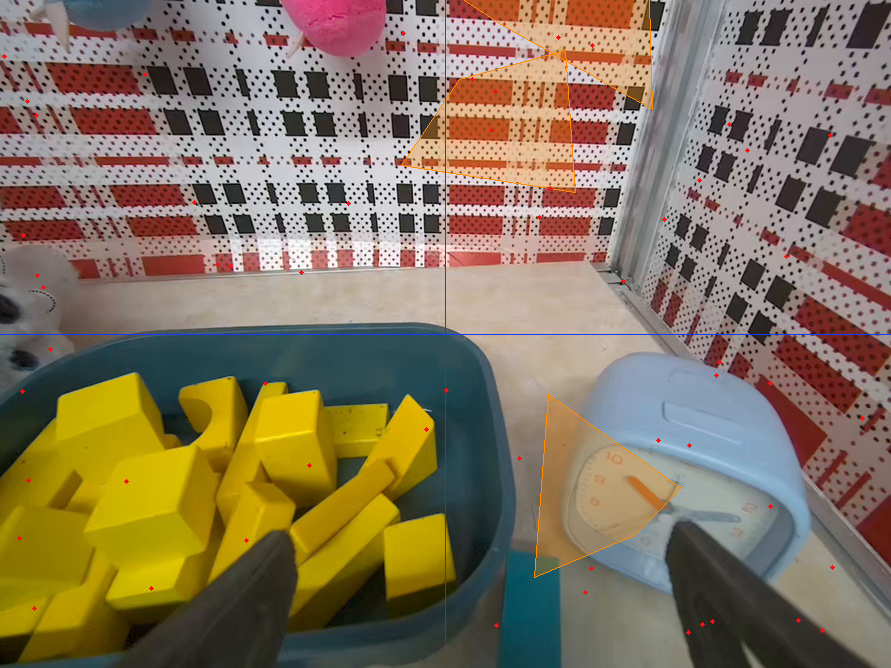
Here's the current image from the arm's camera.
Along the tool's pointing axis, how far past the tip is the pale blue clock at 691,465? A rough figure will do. approx. 6 cm
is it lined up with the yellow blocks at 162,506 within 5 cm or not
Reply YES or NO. NO
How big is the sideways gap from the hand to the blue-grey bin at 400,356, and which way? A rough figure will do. left: 5 cm
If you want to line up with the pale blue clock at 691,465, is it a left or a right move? right
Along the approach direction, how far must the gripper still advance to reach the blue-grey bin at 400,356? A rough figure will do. approx. 16 cm
